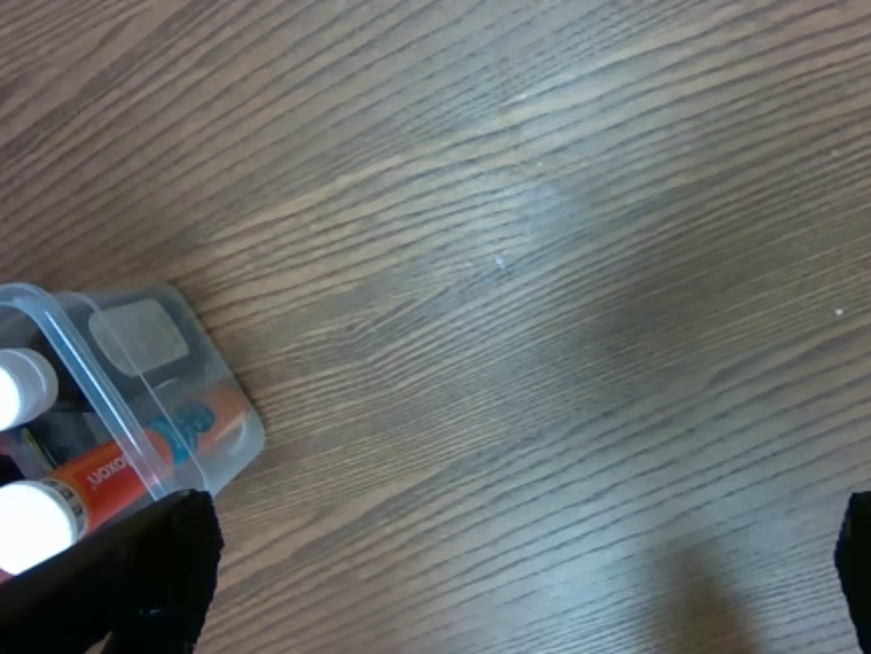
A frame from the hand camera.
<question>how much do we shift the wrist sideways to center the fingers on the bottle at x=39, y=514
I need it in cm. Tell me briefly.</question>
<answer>The lateral offset of the bottle at x=39, y=514 from the gripper fingertips is 17.1 cm left.</answer>
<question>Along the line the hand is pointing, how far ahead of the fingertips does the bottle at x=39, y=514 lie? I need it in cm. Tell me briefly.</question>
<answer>The axial distance from the jaws to the bottle at x=39, y=514 is 10.3 cm.</answer>
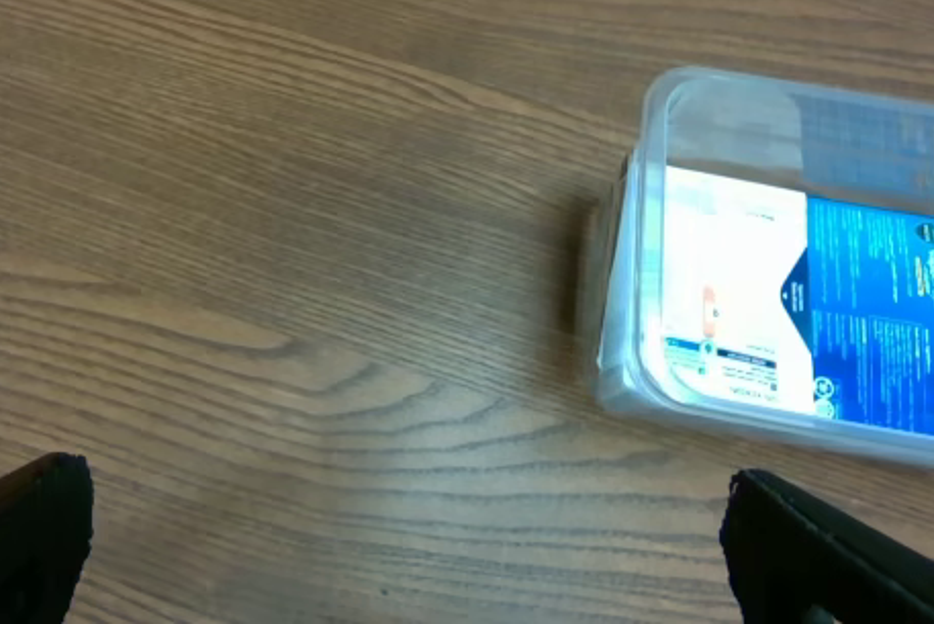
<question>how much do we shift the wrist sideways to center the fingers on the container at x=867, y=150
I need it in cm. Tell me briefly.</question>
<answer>The lateral offset of the container at x=867, y=150 from the gripper fingertips is 19.9 cm right.</answer>
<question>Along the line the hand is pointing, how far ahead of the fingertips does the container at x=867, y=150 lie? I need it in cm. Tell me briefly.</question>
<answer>The axial distance from the jaws to the container at x=867, y=150 is 20.4 cm.</answer>
